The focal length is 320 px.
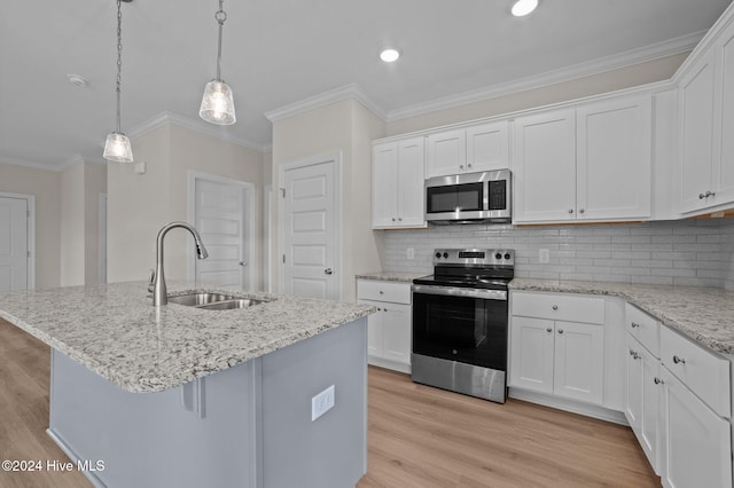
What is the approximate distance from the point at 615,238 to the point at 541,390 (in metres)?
1.33

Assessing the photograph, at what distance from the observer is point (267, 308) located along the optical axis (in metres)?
1.38

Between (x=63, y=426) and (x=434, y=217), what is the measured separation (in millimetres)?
2893

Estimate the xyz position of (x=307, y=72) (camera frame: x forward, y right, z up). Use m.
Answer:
(2.79, -0.52, 1.50)

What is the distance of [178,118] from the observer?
3689mm

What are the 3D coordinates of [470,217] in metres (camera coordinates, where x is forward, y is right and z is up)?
(2.74, 0.90, 0.23)

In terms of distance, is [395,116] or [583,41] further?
[395,116]

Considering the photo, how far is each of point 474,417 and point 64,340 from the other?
225 cm

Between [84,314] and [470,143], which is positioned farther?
[470,143]

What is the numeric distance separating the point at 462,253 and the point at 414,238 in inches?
21.6

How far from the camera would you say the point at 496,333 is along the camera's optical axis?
7.79 feet

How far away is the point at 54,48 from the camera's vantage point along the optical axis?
2424mm

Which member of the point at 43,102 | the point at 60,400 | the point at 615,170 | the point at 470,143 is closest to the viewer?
the point at 60,400

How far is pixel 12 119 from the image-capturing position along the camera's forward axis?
3783 mm

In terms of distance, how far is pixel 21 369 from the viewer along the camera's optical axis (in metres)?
2.98

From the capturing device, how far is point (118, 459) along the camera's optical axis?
1368mm

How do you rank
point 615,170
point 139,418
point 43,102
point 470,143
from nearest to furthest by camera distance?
point 139,418, point 615,170, point 470,143, point 43,102

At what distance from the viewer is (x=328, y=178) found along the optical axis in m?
3.19

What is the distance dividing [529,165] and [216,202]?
3701mm

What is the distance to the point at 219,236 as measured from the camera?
4.28 metres

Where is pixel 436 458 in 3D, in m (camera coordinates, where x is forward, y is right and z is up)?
(1.77, 0.39, -1.20)

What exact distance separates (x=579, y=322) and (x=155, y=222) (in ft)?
14.1

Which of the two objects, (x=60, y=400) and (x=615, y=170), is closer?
(x=60, y=400)
